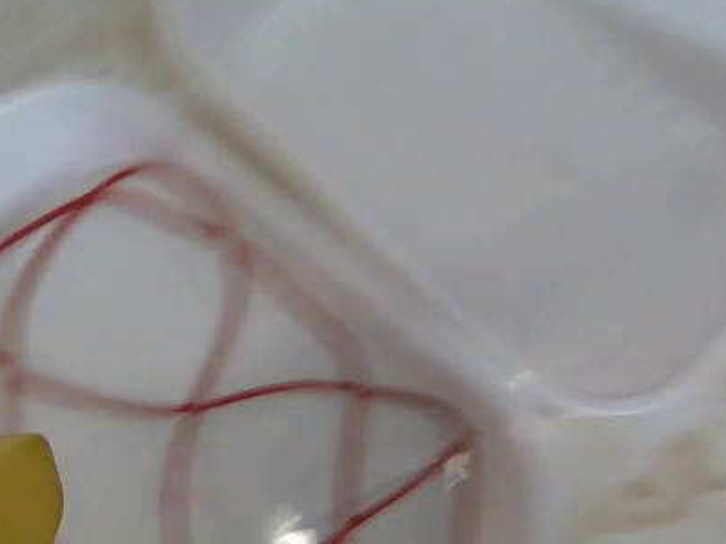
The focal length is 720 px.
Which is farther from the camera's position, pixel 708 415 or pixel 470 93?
pixel 470 93

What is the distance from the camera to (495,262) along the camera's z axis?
29.3 centimetres

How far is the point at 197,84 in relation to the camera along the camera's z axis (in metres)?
0.321

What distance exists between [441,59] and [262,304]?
133 mm

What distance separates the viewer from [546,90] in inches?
12.10

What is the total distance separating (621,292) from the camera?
0.290 metres

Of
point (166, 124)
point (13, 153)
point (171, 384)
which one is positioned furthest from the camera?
point (171, 384)

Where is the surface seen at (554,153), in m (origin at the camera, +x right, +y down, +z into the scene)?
(0.082, -0.051, 0.302)

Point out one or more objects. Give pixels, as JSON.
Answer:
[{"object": "red cable", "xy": [184, 399]}]

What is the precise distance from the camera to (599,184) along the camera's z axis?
0.298 metres

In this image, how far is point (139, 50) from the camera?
0.327m

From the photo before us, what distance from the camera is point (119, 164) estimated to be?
0.978 ft

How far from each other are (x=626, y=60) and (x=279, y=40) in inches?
6.11

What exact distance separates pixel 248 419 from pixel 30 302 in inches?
4.06

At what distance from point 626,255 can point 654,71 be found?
0.082 m

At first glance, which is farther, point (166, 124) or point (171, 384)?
point (171, 384)

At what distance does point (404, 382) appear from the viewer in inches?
11.13

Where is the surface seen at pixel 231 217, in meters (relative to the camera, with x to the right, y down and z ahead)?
(-0.054, -0.023, 0.297)
